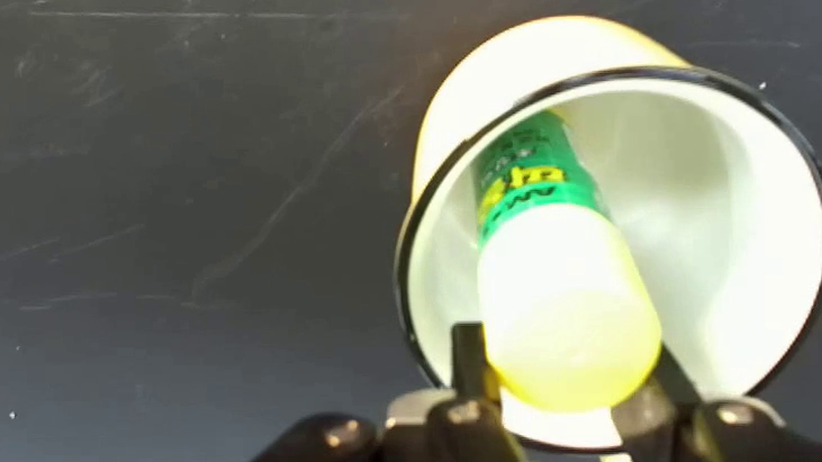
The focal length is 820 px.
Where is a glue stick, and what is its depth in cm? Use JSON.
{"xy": [567, 310], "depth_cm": 14.3}
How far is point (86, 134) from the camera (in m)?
0.259
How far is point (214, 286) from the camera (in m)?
0.284
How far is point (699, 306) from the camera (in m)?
0.212
